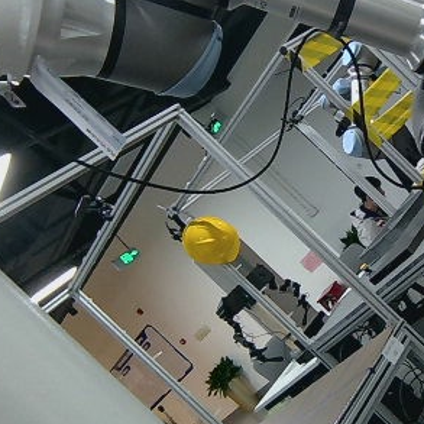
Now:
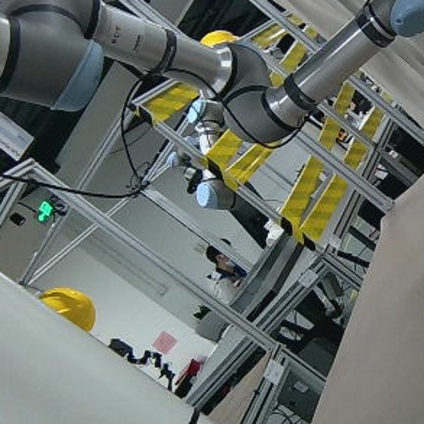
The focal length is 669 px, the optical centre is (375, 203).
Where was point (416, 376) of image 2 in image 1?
out of view
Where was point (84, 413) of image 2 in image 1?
out of view
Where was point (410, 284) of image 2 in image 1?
out of view
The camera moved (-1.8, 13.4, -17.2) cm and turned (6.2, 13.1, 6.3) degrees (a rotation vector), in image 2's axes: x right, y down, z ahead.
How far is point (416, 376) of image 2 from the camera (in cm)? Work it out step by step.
In image 1: out of view, so can't triangulate
Depth by eye ≈ 88.0 cm
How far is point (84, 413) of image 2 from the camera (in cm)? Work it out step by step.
In image 1: out of view, so can't triangulate
Depth by eye ≈ 64.0 cm
